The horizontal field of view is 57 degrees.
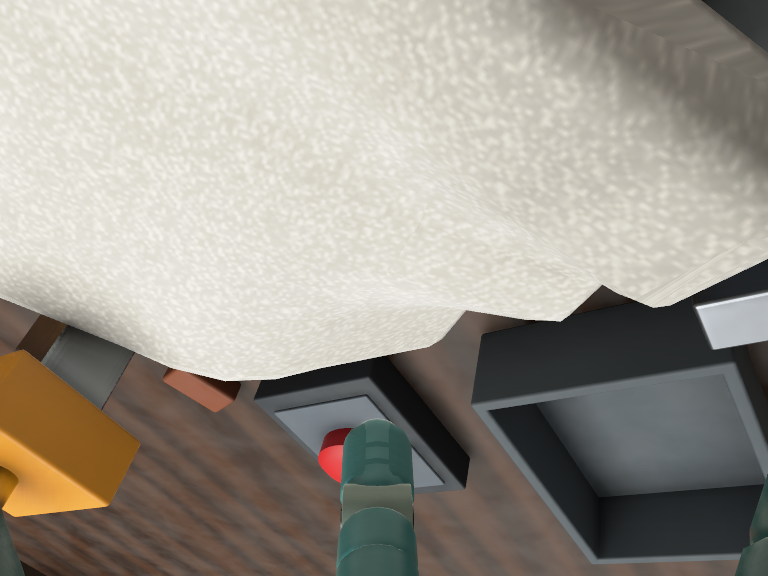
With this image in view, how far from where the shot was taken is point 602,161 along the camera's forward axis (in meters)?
0.167

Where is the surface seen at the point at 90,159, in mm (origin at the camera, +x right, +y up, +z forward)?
(-98, 43, 238)

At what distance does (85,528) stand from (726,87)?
86.7 centimetres

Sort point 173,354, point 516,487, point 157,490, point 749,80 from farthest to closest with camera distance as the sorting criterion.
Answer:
1. point 157,490
2. point 516,487
3. point 173,354
4. point 749,80

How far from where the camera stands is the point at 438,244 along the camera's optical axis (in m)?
0.248

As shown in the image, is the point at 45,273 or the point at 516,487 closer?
the point at 45,273

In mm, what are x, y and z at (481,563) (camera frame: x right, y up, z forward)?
(93, -263, 680)

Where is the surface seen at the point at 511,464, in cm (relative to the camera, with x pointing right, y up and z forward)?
(9.7, -13.4, 54.4)

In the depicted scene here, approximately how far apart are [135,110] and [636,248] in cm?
15.4

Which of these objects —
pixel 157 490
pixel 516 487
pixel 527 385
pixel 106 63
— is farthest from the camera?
pixel 157 490

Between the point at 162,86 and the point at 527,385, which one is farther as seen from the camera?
the point at 527,385

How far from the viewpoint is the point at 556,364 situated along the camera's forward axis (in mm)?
393

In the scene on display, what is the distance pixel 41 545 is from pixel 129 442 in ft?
2.431

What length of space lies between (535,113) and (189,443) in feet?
1.764

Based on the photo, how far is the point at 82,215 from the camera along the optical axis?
258 mm

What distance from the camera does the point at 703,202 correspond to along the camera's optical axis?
0.528 ft

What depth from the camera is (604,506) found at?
20.95 inches

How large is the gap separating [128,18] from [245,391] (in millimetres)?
384

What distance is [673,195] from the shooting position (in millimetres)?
164

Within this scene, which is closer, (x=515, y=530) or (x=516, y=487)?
(x=516, y=487)

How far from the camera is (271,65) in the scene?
0.200 metres

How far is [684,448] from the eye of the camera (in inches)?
18.64

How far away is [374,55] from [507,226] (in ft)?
0.219
